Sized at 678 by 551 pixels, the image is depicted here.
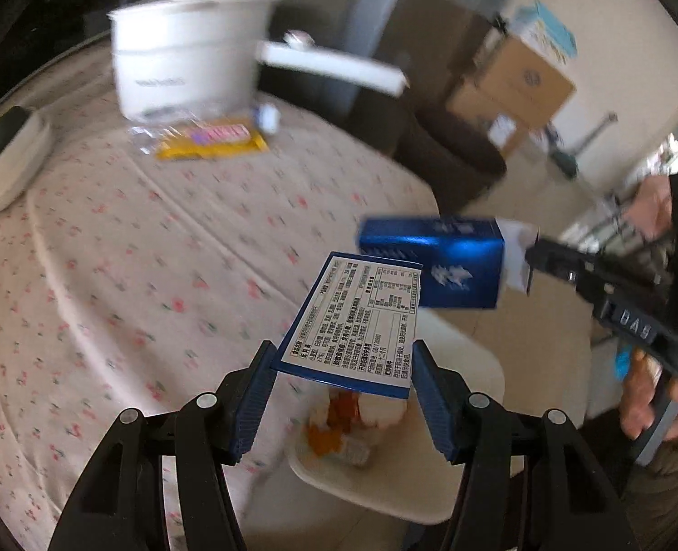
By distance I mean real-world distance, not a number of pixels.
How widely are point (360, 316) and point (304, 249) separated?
0.425ft

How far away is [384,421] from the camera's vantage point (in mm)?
409

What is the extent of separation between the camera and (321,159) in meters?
0.32

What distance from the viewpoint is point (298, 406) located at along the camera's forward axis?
0.18 m

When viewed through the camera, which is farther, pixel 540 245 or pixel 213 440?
pixel 540 245

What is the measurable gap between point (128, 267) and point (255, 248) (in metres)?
0.12

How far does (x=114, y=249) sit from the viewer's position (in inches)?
7.50

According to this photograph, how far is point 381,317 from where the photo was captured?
12.7cm

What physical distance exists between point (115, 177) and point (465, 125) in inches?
28.36

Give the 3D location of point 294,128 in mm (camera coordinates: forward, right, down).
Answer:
(337, -61, -198)

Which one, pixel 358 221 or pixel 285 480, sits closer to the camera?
pixel 358 221

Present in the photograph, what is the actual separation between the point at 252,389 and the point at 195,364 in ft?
0.38

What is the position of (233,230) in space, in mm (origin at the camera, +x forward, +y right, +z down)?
(234, -94, -40)

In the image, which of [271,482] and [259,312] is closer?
[259,312]

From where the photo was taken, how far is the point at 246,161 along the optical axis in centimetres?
28.4

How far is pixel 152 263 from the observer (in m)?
0.20

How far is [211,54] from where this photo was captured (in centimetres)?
21.7
